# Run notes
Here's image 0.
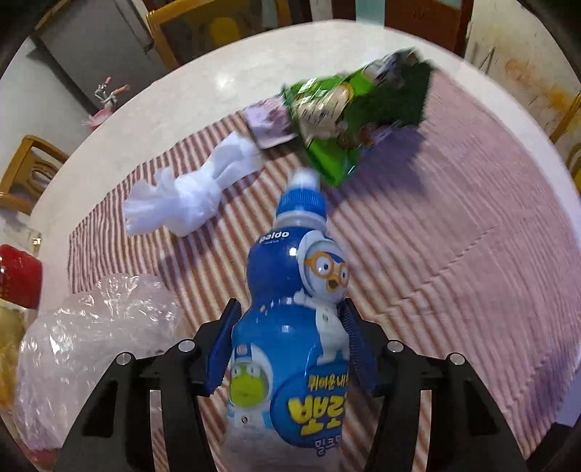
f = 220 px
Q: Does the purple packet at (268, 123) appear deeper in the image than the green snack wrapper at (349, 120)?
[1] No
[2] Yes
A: [2]
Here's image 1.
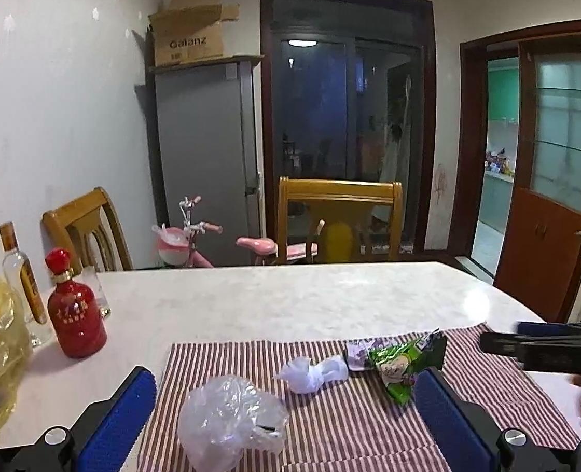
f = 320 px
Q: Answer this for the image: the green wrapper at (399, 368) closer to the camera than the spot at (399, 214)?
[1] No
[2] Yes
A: [2]
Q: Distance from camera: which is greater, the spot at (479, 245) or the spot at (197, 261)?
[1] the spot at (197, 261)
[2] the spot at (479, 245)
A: [2]
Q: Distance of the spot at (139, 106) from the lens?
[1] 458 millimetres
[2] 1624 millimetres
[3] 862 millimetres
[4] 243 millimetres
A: [2]
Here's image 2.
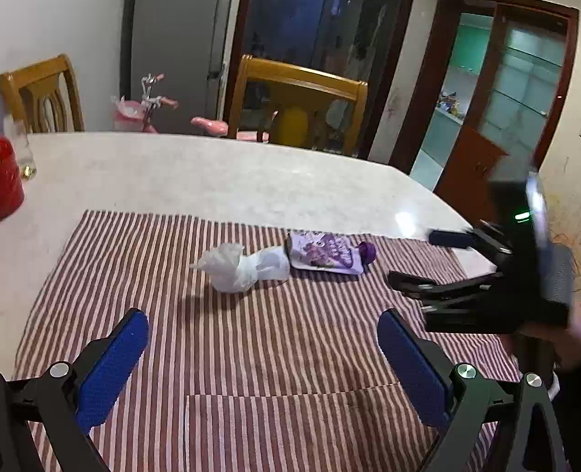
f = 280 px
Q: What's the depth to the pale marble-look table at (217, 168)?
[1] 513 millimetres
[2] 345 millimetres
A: [1]
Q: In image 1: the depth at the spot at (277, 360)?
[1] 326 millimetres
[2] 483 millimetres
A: [2]
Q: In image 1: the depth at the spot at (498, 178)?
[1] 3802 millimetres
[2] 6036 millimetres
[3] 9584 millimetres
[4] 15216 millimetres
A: [1]
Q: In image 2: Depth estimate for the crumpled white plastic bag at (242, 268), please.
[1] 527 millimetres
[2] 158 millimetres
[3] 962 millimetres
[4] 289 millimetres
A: [4]
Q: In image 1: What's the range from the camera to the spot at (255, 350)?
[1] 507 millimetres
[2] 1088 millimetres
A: [1]
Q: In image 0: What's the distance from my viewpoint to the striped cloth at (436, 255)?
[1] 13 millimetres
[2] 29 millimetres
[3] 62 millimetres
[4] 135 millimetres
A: [4]
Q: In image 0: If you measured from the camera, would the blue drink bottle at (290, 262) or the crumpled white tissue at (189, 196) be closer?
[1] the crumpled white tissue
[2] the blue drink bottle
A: [2]
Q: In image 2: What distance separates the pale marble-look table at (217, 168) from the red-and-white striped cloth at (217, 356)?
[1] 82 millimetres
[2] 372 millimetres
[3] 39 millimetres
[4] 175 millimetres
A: [2]
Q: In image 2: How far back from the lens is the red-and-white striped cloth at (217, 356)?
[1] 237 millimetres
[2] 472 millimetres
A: [1]
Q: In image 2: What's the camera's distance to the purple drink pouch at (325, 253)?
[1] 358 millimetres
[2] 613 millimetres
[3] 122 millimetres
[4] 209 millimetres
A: [1]
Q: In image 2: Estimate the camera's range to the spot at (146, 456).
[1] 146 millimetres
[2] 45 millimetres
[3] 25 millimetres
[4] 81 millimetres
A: [1]
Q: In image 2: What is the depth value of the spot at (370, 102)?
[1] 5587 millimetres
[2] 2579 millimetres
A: [2]
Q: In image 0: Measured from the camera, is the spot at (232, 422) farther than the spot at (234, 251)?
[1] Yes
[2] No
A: [2]
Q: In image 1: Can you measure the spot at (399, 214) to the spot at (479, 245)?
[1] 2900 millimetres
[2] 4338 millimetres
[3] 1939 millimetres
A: [1]
